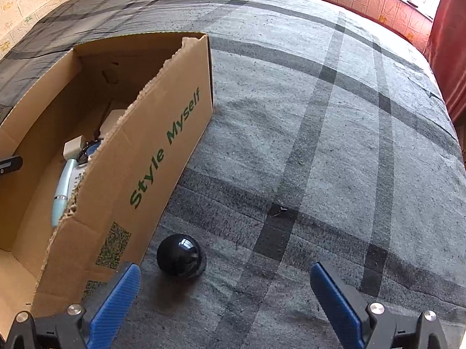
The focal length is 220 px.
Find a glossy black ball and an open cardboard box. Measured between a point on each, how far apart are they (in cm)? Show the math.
Glossy black ball: pixel (180, 255), depth ≈ 16.2 cm
Open cardboard box: pixel (147, 183), depth ≈ 16.1 cm
Offset in the image plane ≈ 6.2 cm
Depth offset = 16.2 - 16.1 = 0.1 cm
Distance = √(offset in the image plane² + depth offset²) = √(6.2² + 0.1²) = 6.2 cm
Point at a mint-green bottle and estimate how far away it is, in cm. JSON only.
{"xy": [61, 187], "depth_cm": 19.6}
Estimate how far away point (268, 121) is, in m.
0.25
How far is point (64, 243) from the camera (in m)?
0.09
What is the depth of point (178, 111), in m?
0.17
